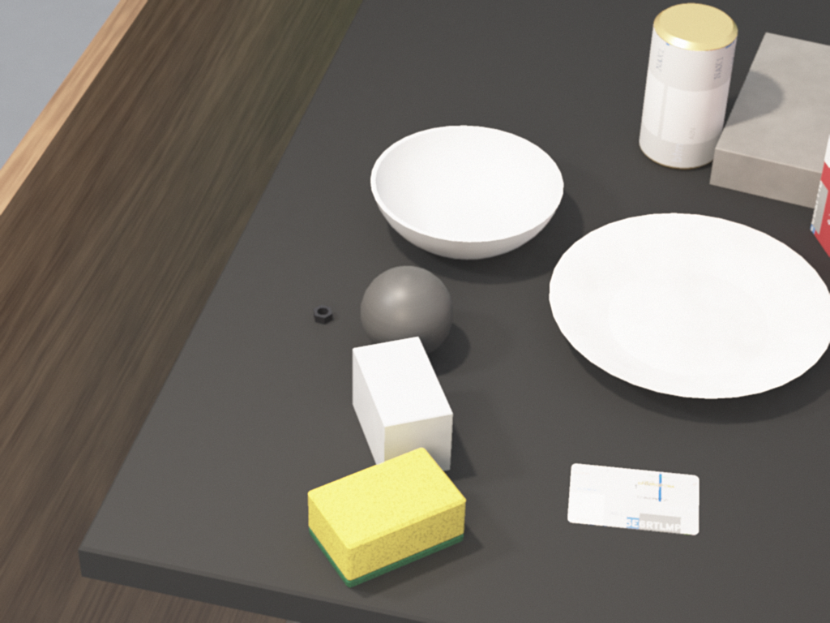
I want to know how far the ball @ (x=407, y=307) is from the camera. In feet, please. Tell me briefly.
Its depth is about 4 feet.
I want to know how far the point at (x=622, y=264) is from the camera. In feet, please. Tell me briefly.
Its depth is about 5 feet.
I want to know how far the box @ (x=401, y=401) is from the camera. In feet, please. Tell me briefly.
Its depth is about 4 feet.
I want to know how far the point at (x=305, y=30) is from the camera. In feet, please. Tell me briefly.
Its depth is about 6 feet.
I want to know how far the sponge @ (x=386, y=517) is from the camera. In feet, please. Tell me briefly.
Its depth is about 4 feet.
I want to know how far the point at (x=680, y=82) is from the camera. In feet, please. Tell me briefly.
Its depth is about 5 feet.
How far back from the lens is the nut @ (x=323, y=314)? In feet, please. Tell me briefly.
5 feet or so.
